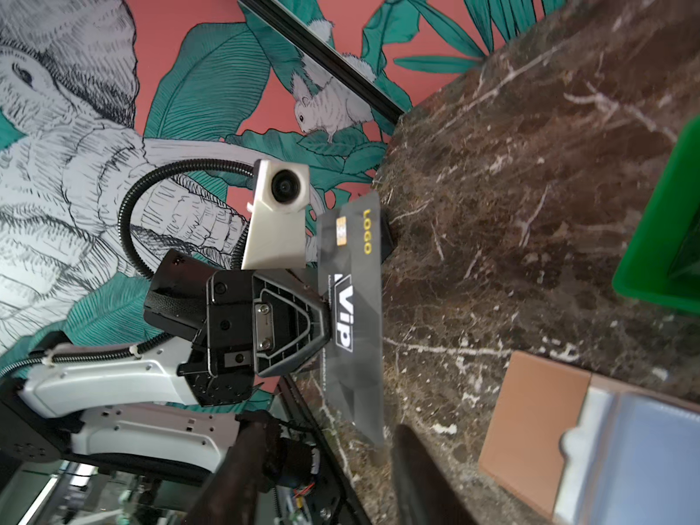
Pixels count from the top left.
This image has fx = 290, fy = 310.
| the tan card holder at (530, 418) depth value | 25.3 cm |
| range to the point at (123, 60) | 58.2 cm |
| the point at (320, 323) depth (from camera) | 13.9 cm |
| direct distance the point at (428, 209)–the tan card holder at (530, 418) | 34.1 cm |
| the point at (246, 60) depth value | 69.4 cm |
